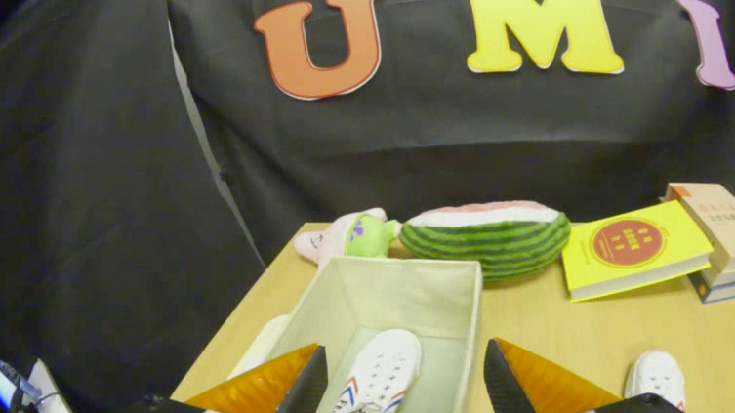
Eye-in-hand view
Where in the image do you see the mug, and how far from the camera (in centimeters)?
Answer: This image doesn't seem to have a mug in it.
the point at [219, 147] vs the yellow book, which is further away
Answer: the point at [219, 147]
